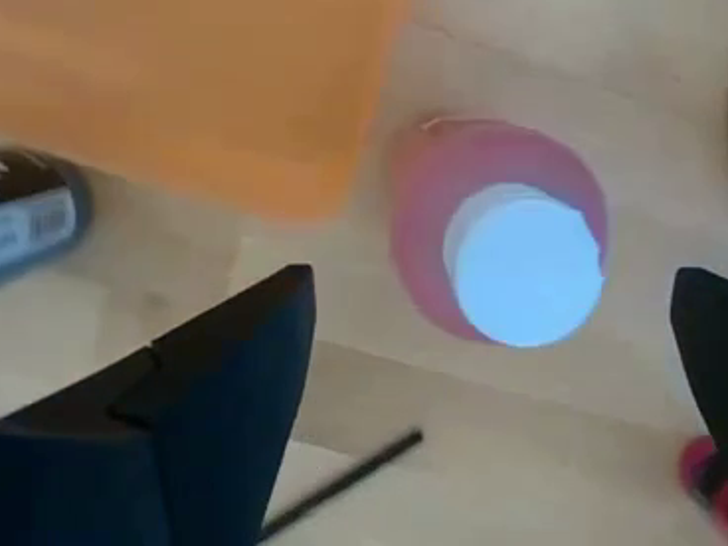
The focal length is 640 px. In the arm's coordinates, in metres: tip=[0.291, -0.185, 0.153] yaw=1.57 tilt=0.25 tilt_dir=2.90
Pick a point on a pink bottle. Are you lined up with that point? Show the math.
Pink bottle: at (497, 220)
Going straight down, the gripper lands at: (497, 286)
Gap right in the picture ≈ 0.000 m
Gap up in the picture ≈ 0.012 m
Picture right, in the arm's axes = (cos(yaw), sin(yaw)) = (cos(1.57), sin(1.57)) = (0.001, 1.000)
Picture up, in the arm's axes = (-sin(yaw), cos(yaw)) = (-1.000, 0.001)
Move = gap right * picture right + gap up * picture up = 0.000 * (0.001, 1.000) + 0.012 * (-1.000, 0.001) = (-0.012, 0.000) m
Target = tip + move = (0.291, -0.185) + (-0.012, 0.000) = (0.279, -0.185) m
Length of the move = sqrt((-0.012)^2 + 0.000^2) = 0.012 m
Lined up (within 0.02 m)? 0.012 < 0.02, so yes
